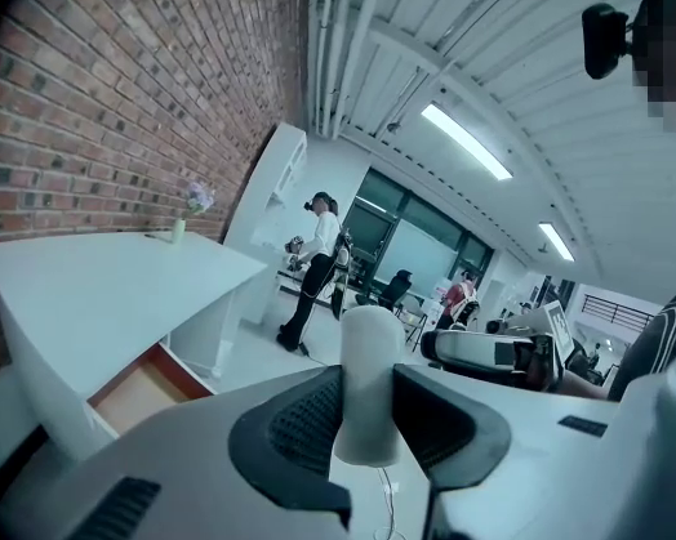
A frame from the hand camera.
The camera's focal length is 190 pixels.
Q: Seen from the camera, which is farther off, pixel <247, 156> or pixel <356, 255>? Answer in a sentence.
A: Of pixel <247, 156> and pixel <356, 255>, the camera is farther from pixel <356, 255>.
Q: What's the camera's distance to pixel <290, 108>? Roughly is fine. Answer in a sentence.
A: The estimated depth of pixel <290, 108> from the camera is 1.8 m.
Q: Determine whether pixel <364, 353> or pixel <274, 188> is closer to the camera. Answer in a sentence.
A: Of pixel <274, 188> and pixel <364, 353>, the one nearer the lens is pixel <364, 353>.
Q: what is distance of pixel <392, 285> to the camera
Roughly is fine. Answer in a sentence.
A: From where the picture was taken, pixel <392, 285> is about 3.4 m away.
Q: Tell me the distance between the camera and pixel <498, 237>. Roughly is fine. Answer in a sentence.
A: The depth at pixel <498, 237> is 3.7 m.
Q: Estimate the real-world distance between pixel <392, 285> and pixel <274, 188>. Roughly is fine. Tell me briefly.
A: Straight-line distance, pixel <392, 285> to pixel <274, 188>: 2.5 m.
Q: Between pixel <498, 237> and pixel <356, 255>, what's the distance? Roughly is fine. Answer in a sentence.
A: The straight-line distance between pixel <498, 237> and pixel <356, 255> is 3.4 m.
